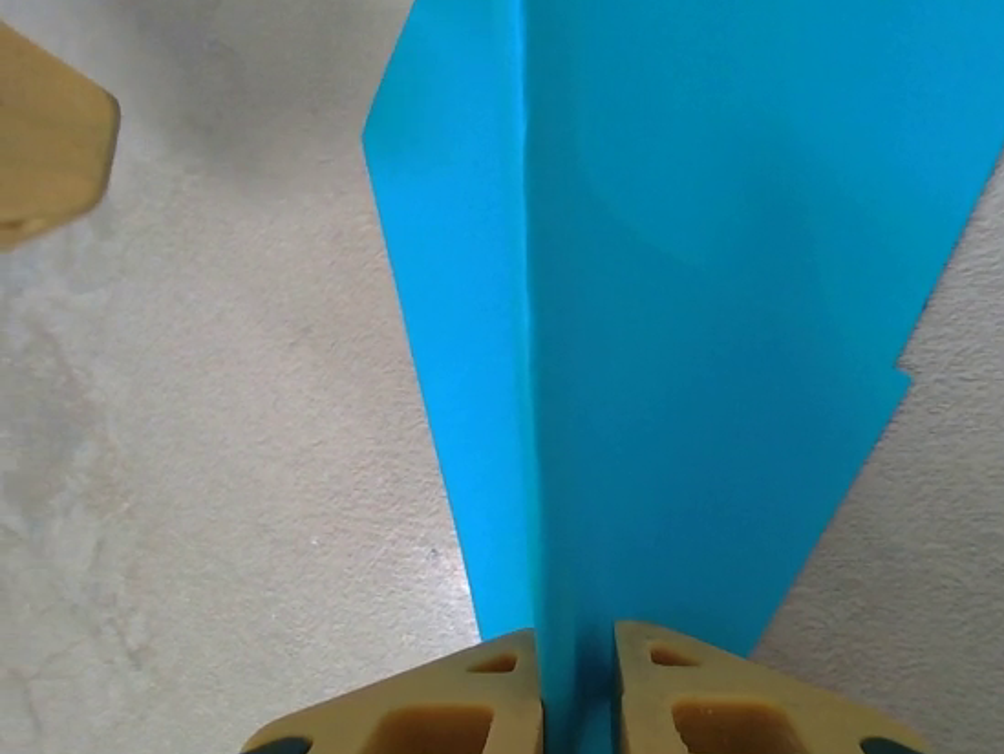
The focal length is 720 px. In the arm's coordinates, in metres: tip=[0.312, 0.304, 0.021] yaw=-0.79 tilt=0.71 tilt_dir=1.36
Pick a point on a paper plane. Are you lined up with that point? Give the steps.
Paper plane: at (732, 236)
Going straight down, the gripper lands at: (586, 656)
Offset right in the image ≈ 0.020 m
Offset up in the image ≈ 0.055 m
Image right, in the arm's axes = (cos(yaw), sin(yaw)) = (cos(-0.79), sin(-0.79)) = (0.704, -0.710)
Image up, in the arm's axes = (-sin(yaw), cos(yaw)) = (0.710, 0.704)
Move = offset right * image right + offset up * image up = 0.020 * (0.704, -0.710) + 0.055 * (0.710, 0.704) = (0.053, 0.025) m
New position = tip + move = (0.312, 0.304) + (0.053, 0.025) = (0.365, 0.329) m
Distance to move = sqrt(0.053^2 + 0.025^2) = 0.059 m
Lined up (within 0.02 m)? 0.059 >= 0.02, so no
